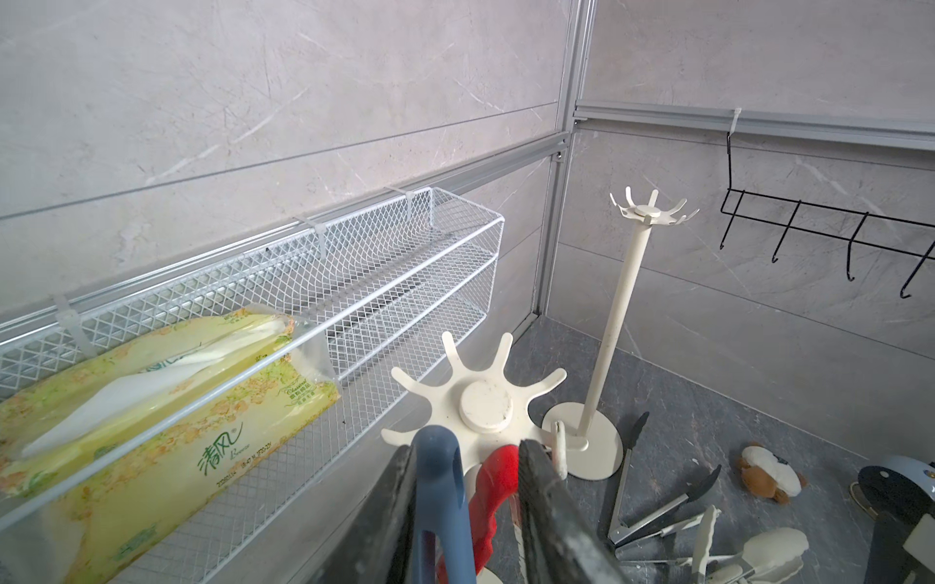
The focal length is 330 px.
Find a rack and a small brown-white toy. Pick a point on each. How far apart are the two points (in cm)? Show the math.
Rack: at (800, 203), depth ~ 52.2 cm
Small brown-white toy: at (771, 479), depth ~ 50.1 cm
Offset across the image ~ 40.7 cm
Depth offset = 52.2 - 50.1 = 2.1 cm
Total distance = sqrt(offset across the image**2 + depth offset**2) = sqrt(40.7**2 + 2.1**2) = 40.8 cm
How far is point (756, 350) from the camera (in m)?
0.648
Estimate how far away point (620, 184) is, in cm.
67.2
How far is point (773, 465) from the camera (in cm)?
51.4
